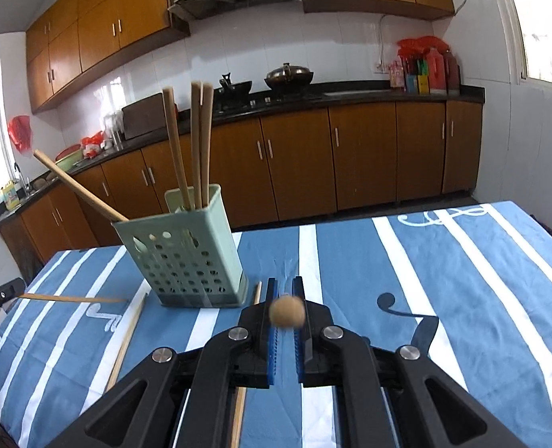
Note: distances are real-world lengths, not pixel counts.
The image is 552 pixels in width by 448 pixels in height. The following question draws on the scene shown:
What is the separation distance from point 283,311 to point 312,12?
2.06m

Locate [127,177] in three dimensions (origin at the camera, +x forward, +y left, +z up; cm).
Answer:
(141.1, 99.0, 30.6)

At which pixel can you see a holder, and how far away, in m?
[190, 259], 0.264 m

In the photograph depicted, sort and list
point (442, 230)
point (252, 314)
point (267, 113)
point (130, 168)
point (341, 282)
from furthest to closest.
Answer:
point (130, 168) > point (267, 113) > point (442, 230) > point (341, 282) > point (252, 314)

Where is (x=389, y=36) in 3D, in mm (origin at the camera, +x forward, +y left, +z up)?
(1383, -887, 1502)

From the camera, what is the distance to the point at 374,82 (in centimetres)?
158.6

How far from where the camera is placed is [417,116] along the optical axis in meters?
1.22

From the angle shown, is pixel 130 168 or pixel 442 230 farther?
pixel 130 168

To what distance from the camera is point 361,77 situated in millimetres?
1591

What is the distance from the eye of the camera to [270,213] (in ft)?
5.16

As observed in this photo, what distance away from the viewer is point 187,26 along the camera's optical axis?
1330 millimetres

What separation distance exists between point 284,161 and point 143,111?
128.8cm

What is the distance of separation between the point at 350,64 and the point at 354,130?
73.7 cm

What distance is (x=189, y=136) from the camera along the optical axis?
1301 mm

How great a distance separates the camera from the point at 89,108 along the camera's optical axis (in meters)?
1.64

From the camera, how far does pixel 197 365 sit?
62 mm

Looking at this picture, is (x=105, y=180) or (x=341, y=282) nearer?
(x=341, y=282)

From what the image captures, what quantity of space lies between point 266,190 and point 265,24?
50.69 inches
